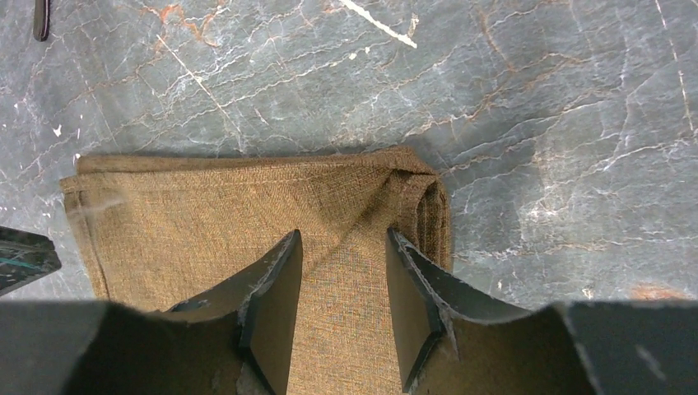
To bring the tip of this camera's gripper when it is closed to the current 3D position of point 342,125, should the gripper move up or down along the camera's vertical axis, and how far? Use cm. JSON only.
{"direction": "up", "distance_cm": 5.1}

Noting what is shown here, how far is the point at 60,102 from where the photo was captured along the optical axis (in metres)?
0.240

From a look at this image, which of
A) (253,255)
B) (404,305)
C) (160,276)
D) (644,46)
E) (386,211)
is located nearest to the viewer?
(404,305)

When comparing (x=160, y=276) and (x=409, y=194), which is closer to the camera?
(x=409, y=194)

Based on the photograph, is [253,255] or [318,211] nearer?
[318,211]

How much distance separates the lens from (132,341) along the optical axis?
36mm

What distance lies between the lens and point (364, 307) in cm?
18.4

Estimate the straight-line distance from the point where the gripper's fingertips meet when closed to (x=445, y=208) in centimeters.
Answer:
4.6

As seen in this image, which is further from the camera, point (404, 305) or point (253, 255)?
point (253, 255)

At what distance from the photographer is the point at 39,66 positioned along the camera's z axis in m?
0.239

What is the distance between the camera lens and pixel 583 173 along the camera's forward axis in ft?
0.437

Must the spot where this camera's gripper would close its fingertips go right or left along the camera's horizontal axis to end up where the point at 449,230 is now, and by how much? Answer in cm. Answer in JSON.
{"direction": "right", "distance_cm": 4.6}

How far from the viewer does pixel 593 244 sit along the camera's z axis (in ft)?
0.452

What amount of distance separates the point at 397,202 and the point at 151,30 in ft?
0.545

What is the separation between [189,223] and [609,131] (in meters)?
0.208

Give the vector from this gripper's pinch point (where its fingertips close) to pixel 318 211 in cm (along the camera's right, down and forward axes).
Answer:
(-1.2, -1.0, 2.3)

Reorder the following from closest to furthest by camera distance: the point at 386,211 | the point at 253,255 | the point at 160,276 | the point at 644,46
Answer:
1. the point at 644,46
2. the point at 386,211
3. the point at 253,255
4. the point at 160,276

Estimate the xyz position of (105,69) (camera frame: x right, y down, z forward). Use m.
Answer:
(-0.148, -0.079, 0.216)

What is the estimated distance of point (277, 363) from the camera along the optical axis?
9.1 cm

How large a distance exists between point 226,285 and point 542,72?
0.130m

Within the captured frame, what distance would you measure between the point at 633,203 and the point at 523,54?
0.068 meters

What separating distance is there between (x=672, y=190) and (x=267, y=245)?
174mm

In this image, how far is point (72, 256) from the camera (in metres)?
0.282

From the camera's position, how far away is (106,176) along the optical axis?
224 mm

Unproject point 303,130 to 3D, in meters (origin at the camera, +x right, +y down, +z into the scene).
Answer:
(-0.021, -0.033, 0.174)

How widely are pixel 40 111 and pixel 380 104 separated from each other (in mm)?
253

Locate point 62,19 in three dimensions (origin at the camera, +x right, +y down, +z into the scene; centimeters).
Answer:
(-17.7, -11.2, 22.0)
